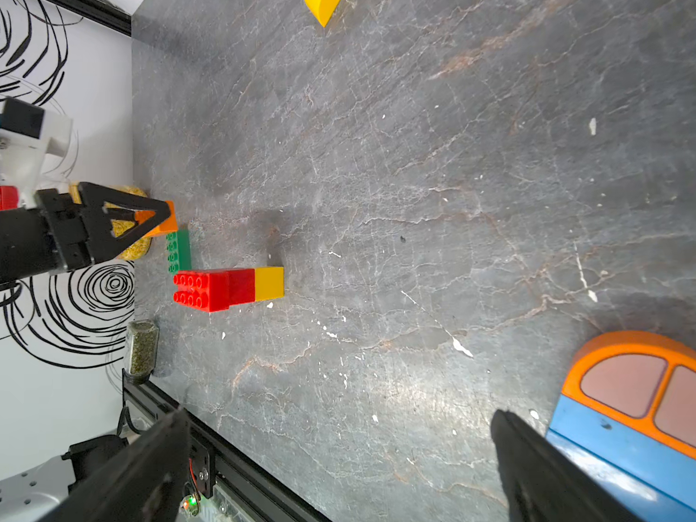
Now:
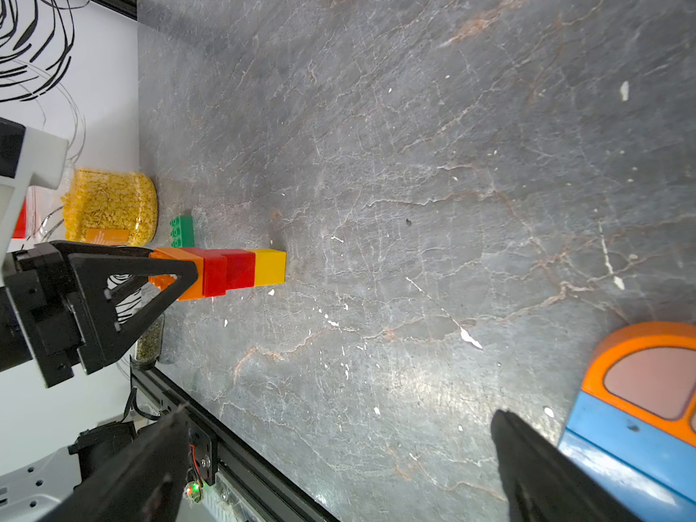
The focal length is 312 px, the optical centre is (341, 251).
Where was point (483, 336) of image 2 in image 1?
[473, 345]
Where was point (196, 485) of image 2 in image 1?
[193, 498]
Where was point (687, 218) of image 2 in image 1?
[648, 239]
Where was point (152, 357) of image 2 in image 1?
[146, 370]
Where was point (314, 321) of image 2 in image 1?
[313, 333]
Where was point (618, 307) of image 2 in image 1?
[592, 317]
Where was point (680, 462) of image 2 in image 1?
[646, 455]
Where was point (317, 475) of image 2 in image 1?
[317, 483]
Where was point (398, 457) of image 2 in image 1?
[396, 462]
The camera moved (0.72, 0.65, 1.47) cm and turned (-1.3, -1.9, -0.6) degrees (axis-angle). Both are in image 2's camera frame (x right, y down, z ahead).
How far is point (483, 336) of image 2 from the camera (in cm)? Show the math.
Match in image 1: (473, 345)
Lens distortion: small
Without the rotation = (473, 345) rotated by (1.3, 1.9, 0.6) degrees = (483, 340)
Parallax in y = 340 - 336 = 4 px, too small to triangulate
Estimated depth ≈ 20.3 cm
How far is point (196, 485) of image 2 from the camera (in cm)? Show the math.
Match in image 1: (193, 498)
Lens distortion: small, but non-square pixels can throw off triangulation
Estimated depth ≈ 45.8 cm
